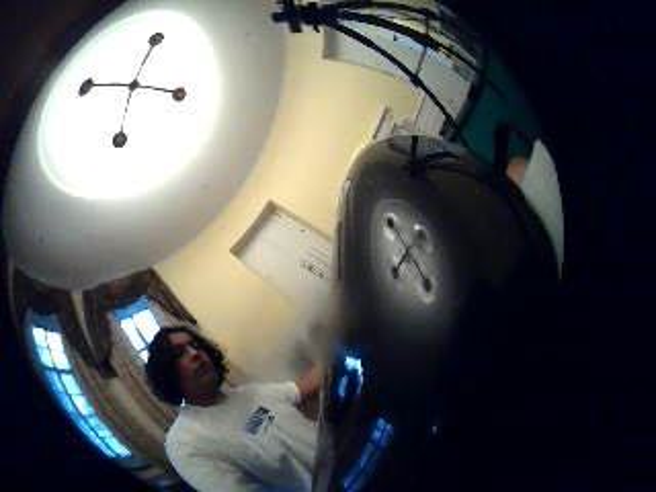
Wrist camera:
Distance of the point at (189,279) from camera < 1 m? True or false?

False

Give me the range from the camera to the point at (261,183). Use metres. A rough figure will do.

Approx. 3.7 m

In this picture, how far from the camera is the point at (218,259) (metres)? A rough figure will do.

Approx. 3.1 m

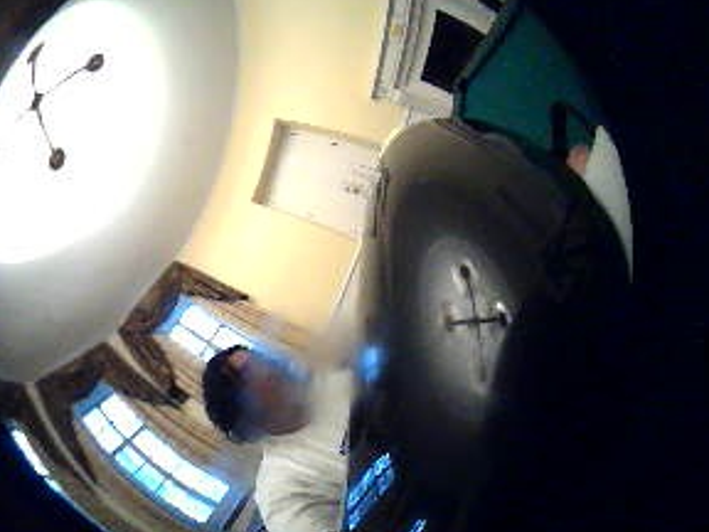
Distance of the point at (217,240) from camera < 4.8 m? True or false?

True

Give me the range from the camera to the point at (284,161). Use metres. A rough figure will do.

Approx. 2.8 m

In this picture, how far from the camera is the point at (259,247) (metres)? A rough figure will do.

Approx. 2.7 m

